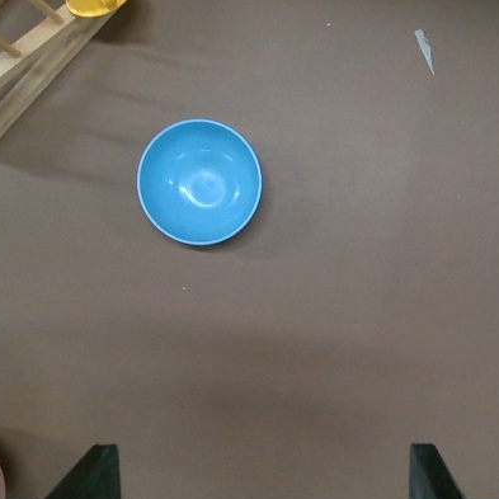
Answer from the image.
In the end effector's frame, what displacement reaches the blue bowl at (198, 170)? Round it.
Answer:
4 in left, then 5 in up, then 16 in forward
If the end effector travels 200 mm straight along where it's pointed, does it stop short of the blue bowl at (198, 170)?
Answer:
yep
